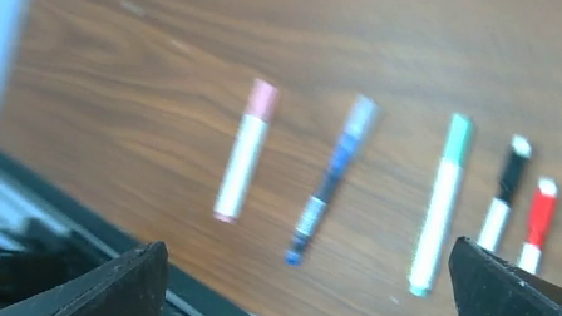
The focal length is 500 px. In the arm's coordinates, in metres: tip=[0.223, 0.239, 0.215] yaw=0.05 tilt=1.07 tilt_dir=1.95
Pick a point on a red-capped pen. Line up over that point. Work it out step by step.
Red-capped pen: pixel (537, 222)
Going straight down, the gripper lands at: (470, 246)
Gap right in the picture ~ 0.043 m
Gap up in the picture ~ 0.014 m
Picture right, in the arm's axes = (cos(yaw), sin(yaw)) = (cos(0.05), sin(0.05)) = (0.999, 0.050)
Picture up, in the arm's axes = (-sin(yaw), cos(yaw)) = (-0.050, 0.999)
Move = gap right * picture right + gap up * picture up = 0.043 * (0.999, 0.050) + 0.014 * (-0.050, 0.999) = (0.042, 0.016) m
Goal = tip + move = (0.223, 0.239) + (0.042, 0.016) = (0.265, 0.255) m
Length of the move = sqrt(0.042**2 + 0.016**2) = 0.045 m
Lined up before the move (within 0.02 m)? 0.045 >= 0.02, so no
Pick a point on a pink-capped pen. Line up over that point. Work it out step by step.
Pink-capped pen: pixel (245, 149)
Going straight down, the gripper lands at: (470, 246)
Gap right in the picture ~ -0.183 m
Gap up in the picture ~ 0.080 m
Picture right, in the arm's axes = (cos(yaw), sin(yaw)) = (cos(0.05), sin(0.05)) = (0.999, 0.050)
Picture up, in the arm's axes = (-sin(yaw), cos(yaw)) = (-0.050, 0.999)
Move = gap right * picture right + gap up * picture up = -0.183 * (0.999, 0.050) + 0.080 * (-0.050, 0.999) = (-0.187, 0.071) m
Goal = tip + move = (0.223, 0.239) + (-0.187, 0.071) = (0.036, 0.310) m
Length of the move = sqrt((-0.187)**2 + 0.071**2) = 0.200 m
Lined up before the move (within 0.02 m)? 0.200 >= 0.02, so no
